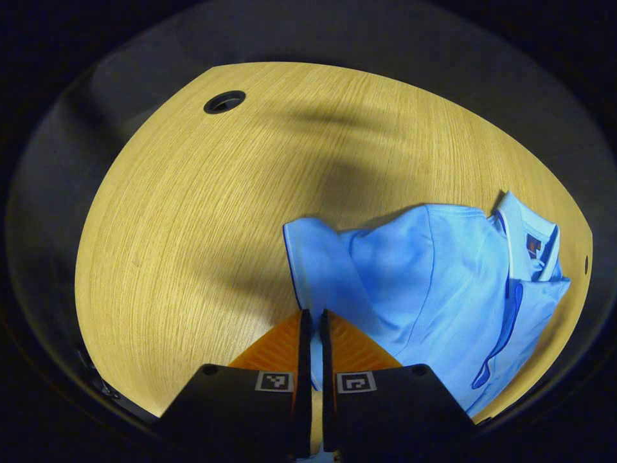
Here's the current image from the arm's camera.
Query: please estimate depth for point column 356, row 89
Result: About 20.1 cm.
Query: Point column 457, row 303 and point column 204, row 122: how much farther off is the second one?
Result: About 6.4 cm.
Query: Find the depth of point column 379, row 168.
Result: About 17.1 cm.
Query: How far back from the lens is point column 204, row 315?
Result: About 14.6 cm.
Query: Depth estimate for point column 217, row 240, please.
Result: About 16.1 cm.
